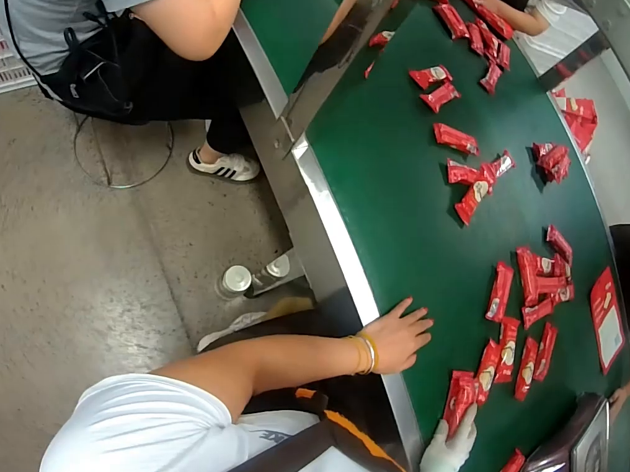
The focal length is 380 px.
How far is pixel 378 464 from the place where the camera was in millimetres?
302

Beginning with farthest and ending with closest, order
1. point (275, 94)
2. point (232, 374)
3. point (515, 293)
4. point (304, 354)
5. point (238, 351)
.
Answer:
point (515, 293), point (275, 94), point (304, 354), point (238, 351), point (232, 374)

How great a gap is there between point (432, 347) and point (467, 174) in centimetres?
36.9

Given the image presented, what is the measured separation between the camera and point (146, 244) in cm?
109.2

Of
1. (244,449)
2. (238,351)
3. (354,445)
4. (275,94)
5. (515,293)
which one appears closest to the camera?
(244,449)

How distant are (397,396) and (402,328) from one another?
0.414 ft

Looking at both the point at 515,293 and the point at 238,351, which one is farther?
the point at 515,293

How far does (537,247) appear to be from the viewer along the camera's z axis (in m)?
0.864

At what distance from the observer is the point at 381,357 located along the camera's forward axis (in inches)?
22.30

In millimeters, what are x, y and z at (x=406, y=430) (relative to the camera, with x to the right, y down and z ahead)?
(174, 337, 596)

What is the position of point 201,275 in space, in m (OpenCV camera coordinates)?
(-0.350, 0.127, 1.150)

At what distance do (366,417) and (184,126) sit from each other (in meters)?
1.097

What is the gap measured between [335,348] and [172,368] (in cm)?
24.2

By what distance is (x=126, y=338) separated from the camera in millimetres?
1017

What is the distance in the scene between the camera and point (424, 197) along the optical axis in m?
0.749

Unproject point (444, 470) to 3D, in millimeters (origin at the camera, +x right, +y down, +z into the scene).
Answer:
(245, 403, 544)

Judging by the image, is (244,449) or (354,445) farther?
(354,445)

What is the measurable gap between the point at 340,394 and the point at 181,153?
941 mm

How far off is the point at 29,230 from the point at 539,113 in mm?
1680

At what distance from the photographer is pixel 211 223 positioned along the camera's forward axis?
119.1 centimetres

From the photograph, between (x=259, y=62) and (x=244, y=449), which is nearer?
(x=244, y=449)

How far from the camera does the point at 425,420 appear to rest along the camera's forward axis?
0.612 metres

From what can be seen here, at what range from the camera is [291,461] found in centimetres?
24.0
